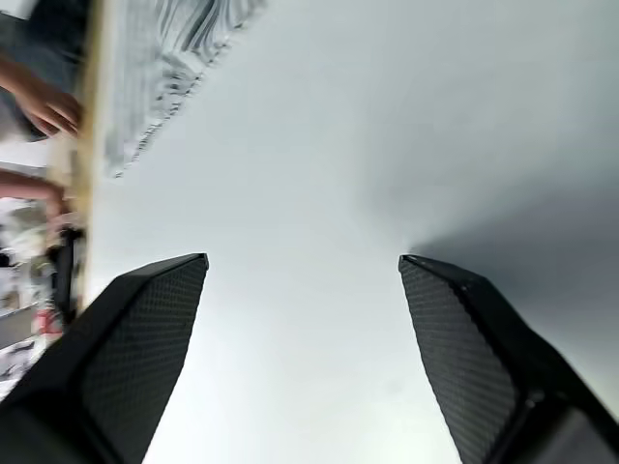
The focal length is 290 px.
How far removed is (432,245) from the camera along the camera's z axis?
0.327 ft

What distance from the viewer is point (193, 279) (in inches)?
3.61

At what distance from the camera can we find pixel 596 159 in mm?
73

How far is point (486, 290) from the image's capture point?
67 mm

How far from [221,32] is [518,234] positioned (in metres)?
0.218

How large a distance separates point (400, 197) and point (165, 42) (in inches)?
11.07

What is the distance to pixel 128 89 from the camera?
13.55 inches

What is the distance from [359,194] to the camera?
0.390ft

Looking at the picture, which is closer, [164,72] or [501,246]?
[501,246]

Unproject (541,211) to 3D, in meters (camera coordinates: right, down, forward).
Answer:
(0.063, -0.010, 0.080)

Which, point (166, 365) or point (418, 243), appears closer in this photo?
point (166, 365)

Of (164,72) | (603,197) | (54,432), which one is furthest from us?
(164,72)

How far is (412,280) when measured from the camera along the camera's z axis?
0.088 m

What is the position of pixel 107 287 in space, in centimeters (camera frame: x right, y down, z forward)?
(-4.6, 0.9, 6.6)

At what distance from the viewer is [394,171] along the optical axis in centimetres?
10.9

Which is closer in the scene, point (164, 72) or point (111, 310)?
point (111, 310)

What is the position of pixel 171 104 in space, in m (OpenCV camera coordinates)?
(-0.119, -0.122, 0.250)

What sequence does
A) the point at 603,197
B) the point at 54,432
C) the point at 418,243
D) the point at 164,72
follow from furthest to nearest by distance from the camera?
1. the point at 164,72
2. the point at 418,243
3. the point at 603,197
4. the point at 54,432

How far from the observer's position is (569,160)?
7.5 cm

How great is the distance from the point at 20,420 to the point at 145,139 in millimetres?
310

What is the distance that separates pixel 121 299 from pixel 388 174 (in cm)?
9.3

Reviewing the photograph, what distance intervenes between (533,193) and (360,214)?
57mm

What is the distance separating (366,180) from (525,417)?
90 millimetres
